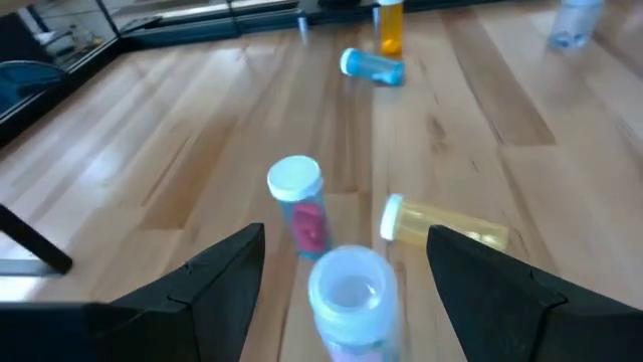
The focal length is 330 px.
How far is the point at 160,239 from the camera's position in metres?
0.22

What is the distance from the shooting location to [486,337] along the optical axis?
0.08m

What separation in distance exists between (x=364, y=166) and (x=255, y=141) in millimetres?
106

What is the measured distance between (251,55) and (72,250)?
0.31 meters

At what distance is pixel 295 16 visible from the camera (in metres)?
0.48

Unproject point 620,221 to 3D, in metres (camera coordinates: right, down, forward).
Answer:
(0.166, 0.021, 0.180)

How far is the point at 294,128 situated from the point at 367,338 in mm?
216

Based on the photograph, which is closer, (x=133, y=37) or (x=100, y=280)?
(x=100, y=280)

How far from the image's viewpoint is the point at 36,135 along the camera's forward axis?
1.215ft

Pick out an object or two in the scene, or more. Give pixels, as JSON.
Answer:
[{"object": "yellow bottle", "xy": [445, 220]}]

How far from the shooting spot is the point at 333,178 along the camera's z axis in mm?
242

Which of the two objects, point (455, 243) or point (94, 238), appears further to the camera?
point (94, 238)

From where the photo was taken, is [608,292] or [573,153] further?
[573,153]

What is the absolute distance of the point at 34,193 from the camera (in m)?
0.29

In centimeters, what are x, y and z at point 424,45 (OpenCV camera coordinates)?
(11.7, -16.1, 37.7)

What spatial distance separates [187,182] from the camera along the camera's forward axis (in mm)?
265

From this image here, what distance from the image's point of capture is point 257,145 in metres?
0.29

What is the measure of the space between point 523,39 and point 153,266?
0.41 m
